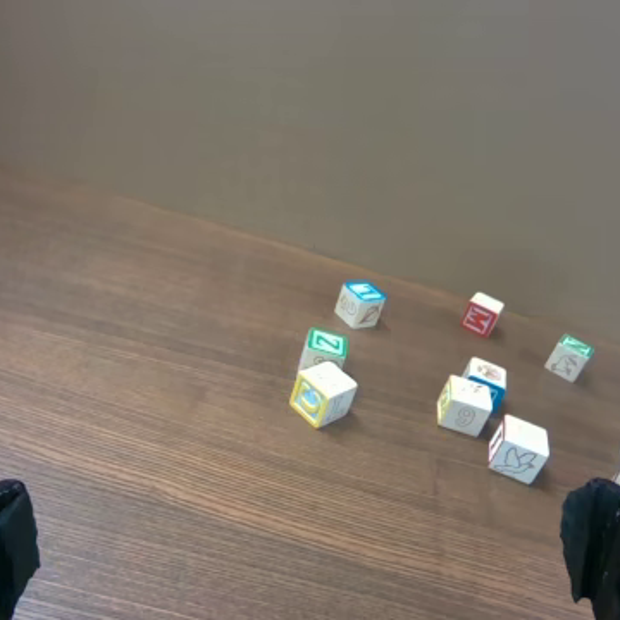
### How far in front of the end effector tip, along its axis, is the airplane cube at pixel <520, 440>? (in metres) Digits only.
0.228

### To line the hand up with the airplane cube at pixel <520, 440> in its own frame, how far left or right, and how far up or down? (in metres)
0.141 right, 0.170 down

